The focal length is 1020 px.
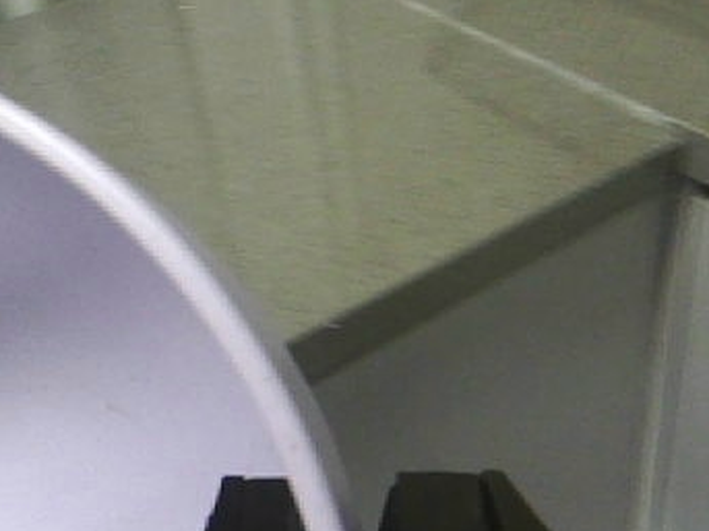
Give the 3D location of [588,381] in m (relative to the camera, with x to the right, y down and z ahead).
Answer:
(0.198, 0.098, 0.863)

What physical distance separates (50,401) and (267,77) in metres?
0.764

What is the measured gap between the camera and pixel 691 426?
904 mm

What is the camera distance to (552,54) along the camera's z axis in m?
0.851

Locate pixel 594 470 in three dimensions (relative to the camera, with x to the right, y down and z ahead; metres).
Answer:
(0.224, 0.191, 0.951)

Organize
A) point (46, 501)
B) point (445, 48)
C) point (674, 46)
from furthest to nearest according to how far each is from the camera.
point (445, 48)
point (674, 46)
point (46, 501)

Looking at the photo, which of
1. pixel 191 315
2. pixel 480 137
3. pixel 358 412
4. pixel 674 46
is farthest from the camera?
pixel 674 46

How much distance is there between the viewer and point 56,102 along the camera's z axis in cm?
90.3

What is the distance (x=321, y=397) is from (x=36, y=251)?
1.752ft

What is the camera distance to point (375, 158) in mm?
768

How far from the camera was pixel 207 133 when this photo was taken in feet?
2.727

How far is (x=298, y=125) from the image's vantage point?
0.823 metres

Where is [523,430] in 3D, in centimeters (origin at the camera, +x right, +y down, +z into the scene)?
(14.1, 13.7, 84.2)

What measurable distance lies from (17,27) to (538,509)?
0.705 metres

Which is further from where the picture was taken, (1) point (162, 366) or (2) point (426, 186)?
(2) point (426, 186)

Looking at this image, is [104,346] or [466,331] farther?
[466,331]

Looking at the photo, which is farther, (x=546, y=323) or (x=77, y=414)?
(x=546, y=323)

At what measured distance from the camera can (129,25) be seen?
3.366 ft

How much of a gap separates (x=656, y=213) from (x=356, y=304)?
275mm

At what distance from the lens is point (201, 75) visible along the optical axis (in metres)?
0.917

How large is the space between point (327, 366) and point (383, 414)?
8.6 cm

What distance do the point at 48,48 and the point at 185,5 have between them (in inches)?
5.63

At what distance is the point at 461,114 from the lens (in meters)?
0.800
